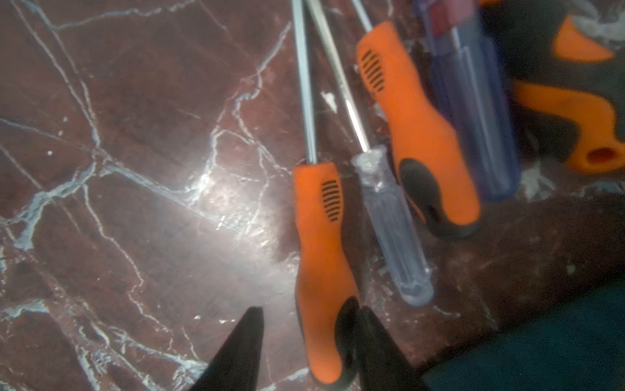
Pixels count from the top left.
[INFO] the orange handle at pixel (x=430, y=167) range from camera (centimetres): 8
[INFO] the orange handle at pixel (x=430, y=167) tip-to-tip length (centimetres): 8
